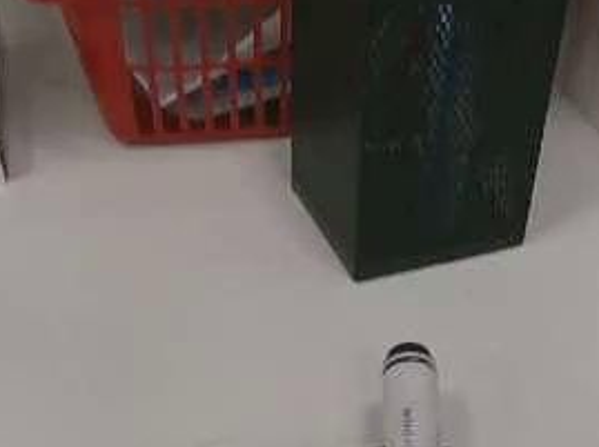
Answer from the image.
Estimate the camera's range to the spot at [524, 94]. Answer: 294 millimeters
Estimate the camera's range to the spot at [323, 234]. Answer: 339 millimeters
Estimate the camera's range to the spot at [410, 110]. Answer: 283 millimeters
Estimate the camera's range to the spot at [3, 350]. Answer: 288 millimeters
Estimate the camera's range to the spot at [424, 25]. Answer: 267 millimeters
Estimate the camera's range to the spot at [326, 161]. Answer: 318 millimeters
